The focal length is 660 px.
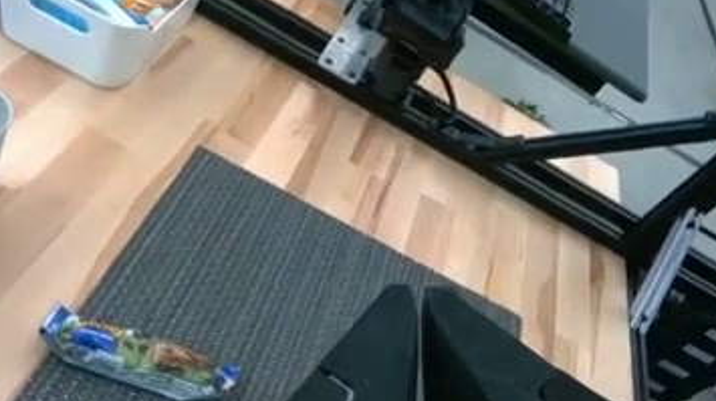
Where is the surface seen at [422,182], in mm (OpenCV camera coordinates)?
(71, -20, 720)

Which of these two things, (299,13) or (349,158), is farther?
(299,13)

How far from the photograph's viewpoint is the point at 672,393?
36.29 inches

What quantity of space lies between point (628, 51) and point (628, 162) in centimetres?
175.7

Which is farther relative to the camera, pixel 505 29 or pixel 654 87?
pixel 654 87

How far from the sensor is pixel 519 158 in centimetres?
75.3

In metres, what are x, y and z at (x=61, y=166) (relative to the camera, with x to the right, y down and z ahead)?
(-0.241, -0.028, 0.529)

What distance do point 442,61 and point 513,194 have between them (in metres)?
0.184

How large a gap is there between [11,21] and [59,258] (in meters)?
0.238

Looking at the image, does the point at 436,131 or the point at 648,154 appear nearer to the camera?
the point at 436,131

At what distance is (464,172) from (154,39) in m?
0.371

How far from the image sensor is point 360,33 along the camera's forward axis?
31.13 inches

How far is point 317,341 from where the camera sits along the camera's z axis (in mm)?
531

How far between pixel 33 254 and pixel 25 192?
0.188 feet

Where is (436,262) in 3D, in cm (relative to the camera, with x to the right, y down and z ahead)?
(7.8, 6.2, 64.9)

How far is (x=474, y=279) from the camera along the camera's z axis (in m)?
0.660

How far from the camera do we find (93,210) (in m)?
0.516

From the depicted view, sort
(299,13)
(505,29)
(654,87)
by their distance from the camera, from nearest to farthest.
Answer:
(299,13)
(505,29)
(654,87)

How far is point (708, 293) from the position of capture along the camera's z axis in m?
0.798

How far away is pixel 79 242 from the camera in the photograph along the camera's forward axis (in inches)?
19.43

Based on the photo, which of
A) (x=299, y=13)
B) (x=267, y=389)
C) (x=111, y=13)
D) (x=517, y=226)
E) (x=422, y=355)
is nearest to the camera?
(x=422, y=355)

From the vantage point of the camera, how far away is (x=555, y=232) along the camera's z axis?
30.28 inches

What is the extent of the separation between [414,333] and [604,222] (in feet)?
2.522
